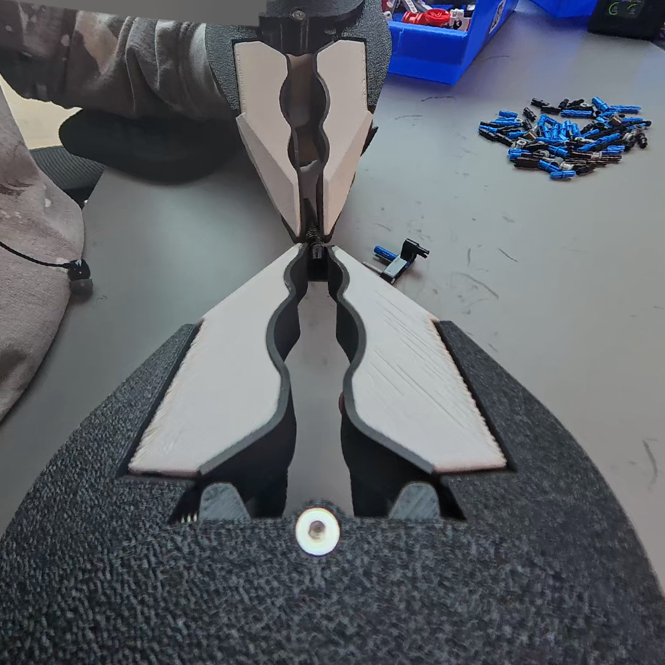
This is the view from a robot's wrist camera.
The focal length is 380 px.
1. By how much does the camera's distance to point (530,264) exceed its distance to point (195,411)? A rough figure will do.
6 inches.
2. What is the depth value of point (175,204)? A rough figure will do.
11 inches.
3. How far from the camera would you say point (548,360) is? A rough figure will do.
8 inches.
